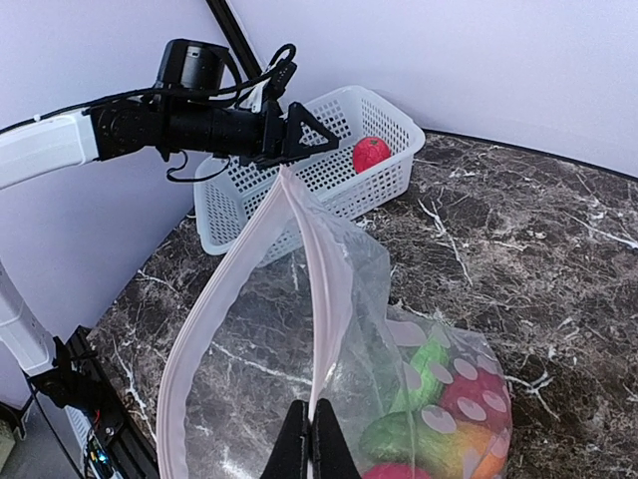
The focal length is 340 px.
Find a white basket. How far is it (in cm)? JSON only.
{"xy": [353, 112], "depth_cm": 61.7}
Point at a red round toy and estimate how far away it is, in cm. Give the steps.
Position in the image: (371, 152)
Opposite edges: (353, 160), (385, 143)
Size in pixels = sqrt((385 - 353)^2 + (160 - 143)^2) = 36 px
Actual size ≈ 5.9 cm
Distance = focal length * actual size / size in pixels = 340 * 5.9 / 36 = 55.7 cm
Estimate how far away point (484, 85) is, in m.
0.476
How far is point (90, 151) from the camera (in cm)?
28.7
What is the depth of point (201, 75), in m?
0.314
